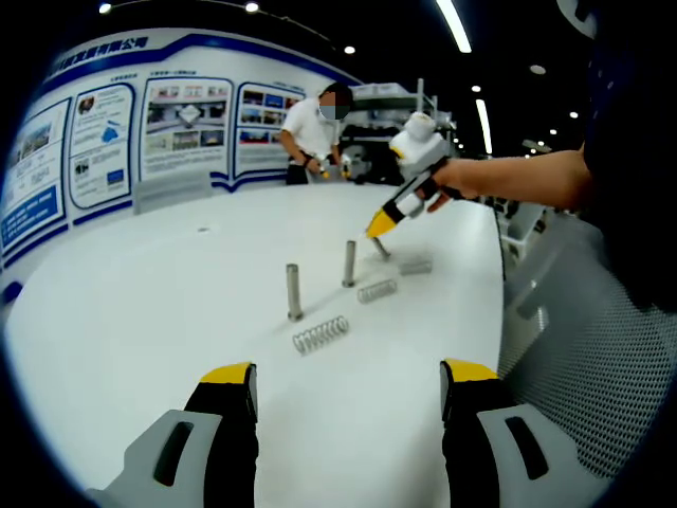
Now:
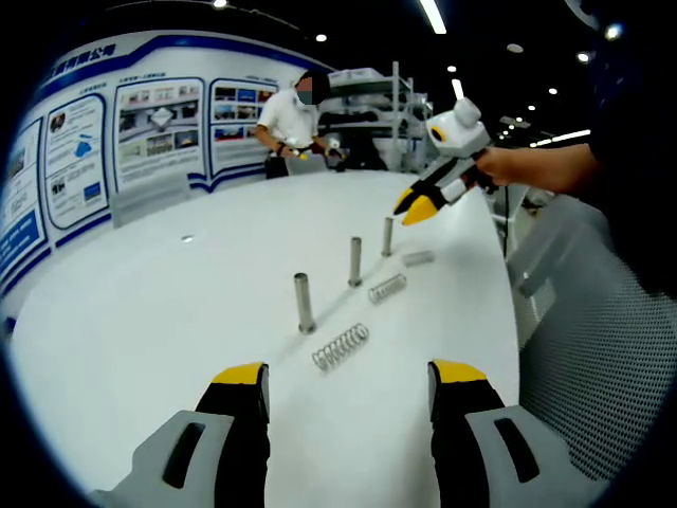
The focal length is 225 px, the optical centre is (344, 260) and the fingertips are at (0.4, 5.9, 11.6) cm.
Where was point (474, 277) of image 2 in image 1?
[467, 288]
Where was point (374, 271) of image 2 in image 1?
[368, 275]
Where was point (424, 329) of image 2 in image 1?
[408, 330]
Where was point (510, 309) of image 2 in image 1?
[497, 318]
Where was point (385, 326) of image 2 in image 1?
[370, 323]
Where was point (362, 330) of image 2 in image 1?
[342, 322]
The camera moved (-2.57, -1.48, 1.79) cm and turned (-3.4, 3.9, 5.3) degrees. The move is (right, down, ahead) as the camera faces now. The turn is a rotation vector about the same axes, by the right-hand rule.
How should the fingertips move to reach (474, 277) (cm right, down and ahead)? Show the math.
In image 1: (467, 288)
Lens distortion: too large to triangulate
Depth ≈ 28.2 cm
Right of the camera ≈ 18.4 cm
Down from the camera ≈ 2.5 cm
From the fingertips = (right, down, depth) - fingertips = (18.4, 2.5, 28.2) - (0.4, 5.9, 11.6) = (18.0, -3.4, 16.6) cm
Would closing now pinch that exact spot? no
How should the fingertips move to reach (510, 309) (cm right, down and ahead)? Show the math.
In image 1: (497, 318)
Lens distortion: too large to triangulate
Depth ≈ 21.5 cm
Right of the camera ≈ 20.1 cm
Down from the camera ≈ 6.0 cm
From the fingertips = (right, down, depth) - fingertips = (20.1, 6.0, 21.5) - (0.4, 5.9, 11.6) = (19.7, 0.1, 9.9) cm
Would closing now pinch that exact spot? no
